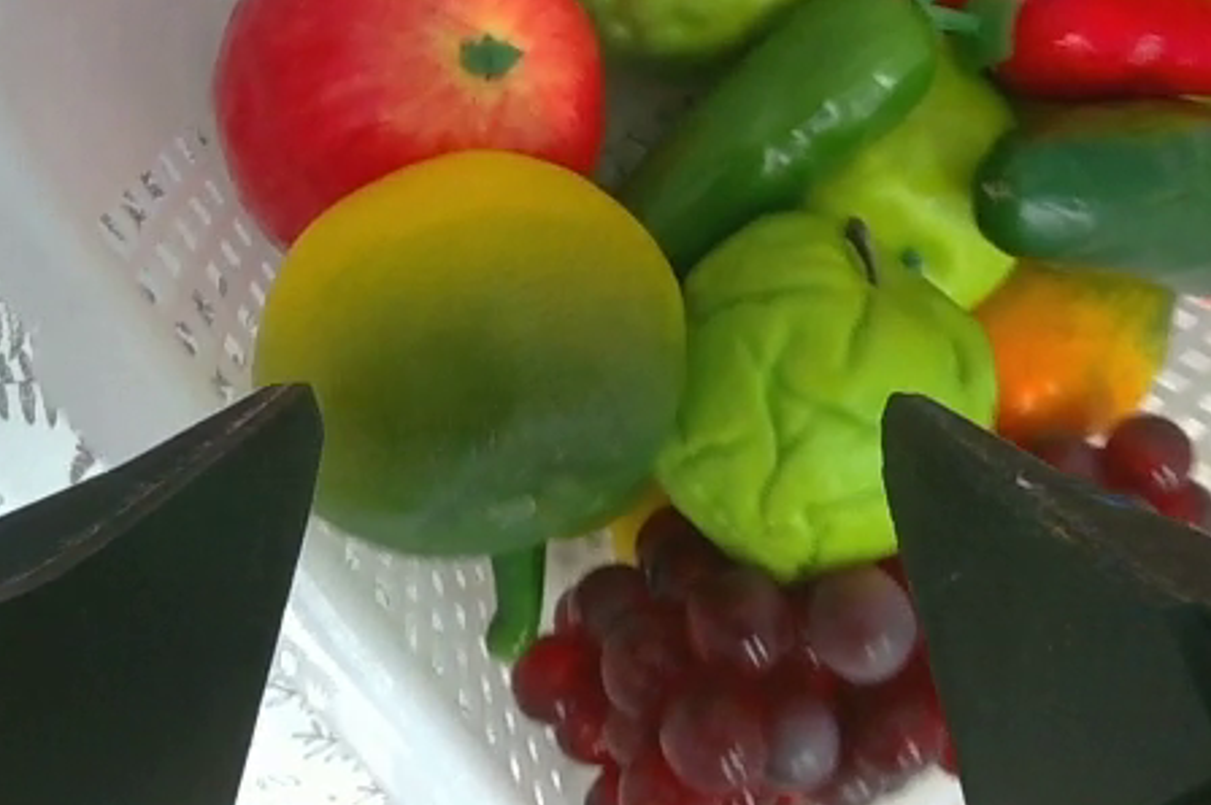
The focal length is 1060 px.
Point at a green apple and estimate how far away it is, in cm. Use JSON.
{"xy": [817, 387], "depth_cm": 18.4}
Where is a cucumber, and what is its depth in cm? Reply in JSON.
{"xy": [1169, 198], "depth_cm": 21.3}
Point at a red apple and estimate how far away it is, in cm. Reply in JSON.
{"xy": [406, 63], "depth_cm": 18.5}
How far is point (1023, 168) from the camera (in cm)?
20.5
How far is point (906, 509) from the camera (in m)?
0.138
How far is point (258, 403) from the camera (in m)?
0.135
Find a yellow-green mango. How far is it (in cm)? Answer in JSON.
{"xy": [471, 344], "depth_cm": 15.8}
